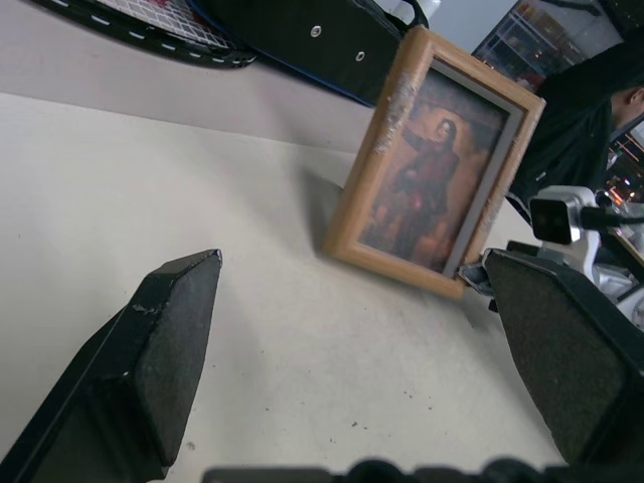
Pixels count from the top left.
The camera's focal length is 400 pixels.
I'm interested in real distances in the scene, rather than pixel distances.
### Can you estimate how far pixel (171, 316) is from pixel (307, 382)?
About 135 millimeters.

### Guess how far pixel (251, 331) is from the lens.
Roughly 193 millimeters.

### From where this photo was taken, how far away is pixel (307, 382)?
I'd say 194 millimeters.

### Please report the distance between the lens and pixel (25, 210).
It's about 164 millimeters away.

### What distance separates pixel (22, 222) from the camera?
About 160 millimeters from the camera.

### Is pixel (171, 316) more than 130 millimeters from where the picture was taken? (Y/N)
N

